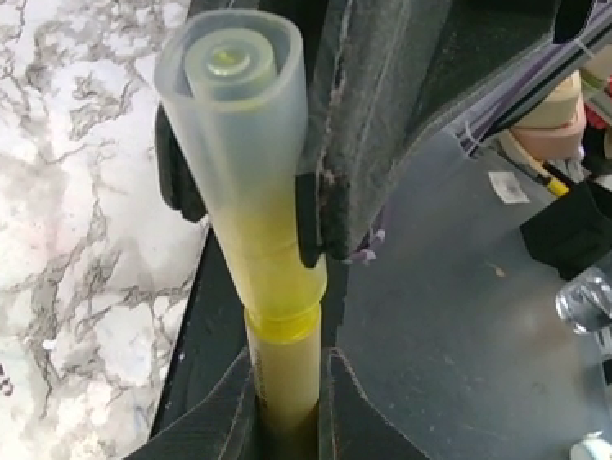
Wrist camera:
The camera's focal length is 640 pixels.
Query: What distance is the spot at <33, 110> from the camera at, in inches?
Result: It's about 18in away.
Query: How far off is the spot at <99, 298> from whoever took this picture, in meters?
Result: About 0.41m.
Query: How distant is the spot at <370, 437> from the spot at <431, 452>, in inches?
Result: I get 18in.
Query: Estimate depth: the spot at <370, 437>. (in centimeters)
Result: Close to 9cm.
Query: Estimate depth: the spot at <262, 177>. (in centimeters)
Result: The camera is 7cm from the spot at <262, 177>.
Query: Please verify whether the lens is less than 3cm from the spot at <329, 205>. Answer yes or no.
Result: No
